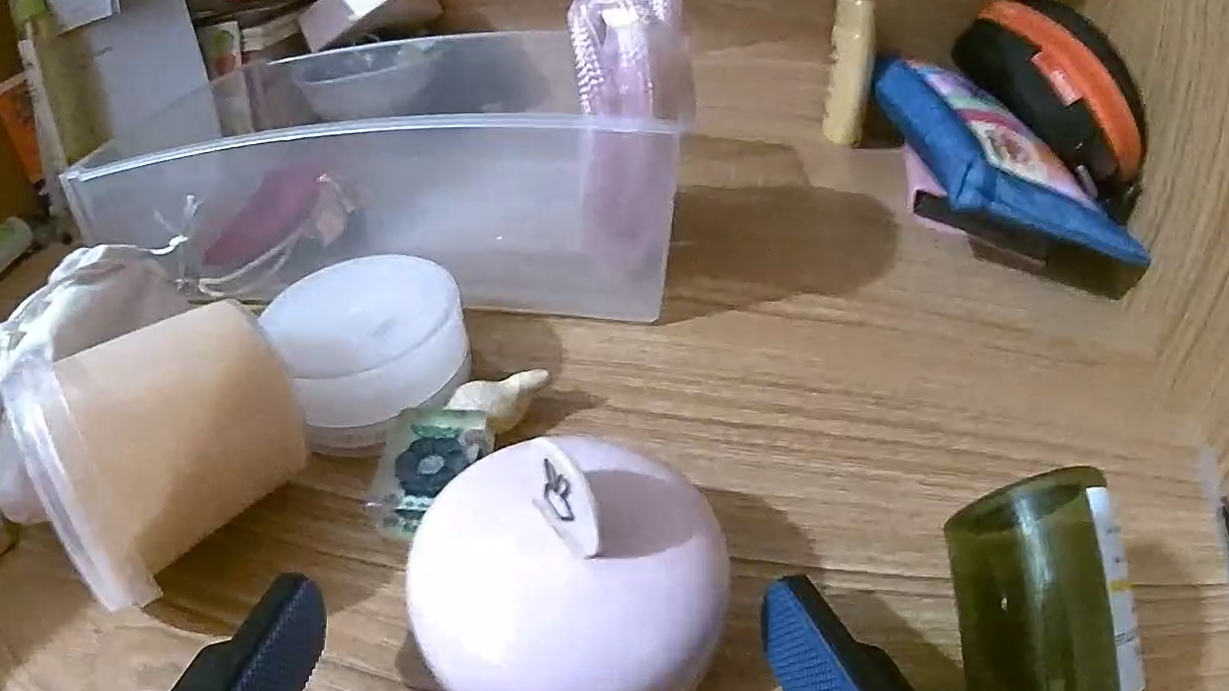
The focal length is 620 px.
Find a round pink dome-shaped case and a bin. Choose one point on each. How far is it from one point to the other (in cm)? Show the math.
Round pink dome-shaped case: at (565, 608), depth ≈ 9.3 cm
Bin: at (401, 201), depth ≈ 18.6 cm
Gap in the image plane ≈ 11.1 cm
Depth gap = 18.6 − 9.3 = 9.3 cm
Total distance = √(gap in the image plane² + depth gap²) = √(11.1² + 9.3²) = 14.5 cm
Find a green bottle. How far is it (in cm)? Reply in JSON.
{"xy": [1037, 598], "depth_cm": 8.7}
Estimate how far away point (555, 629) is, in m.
0.092
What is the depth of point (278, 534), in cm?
15.3
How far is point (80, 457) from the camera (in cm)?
9.8
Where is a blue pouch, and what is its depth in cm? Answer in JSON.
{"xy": [998, 161], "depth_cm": 19.3}
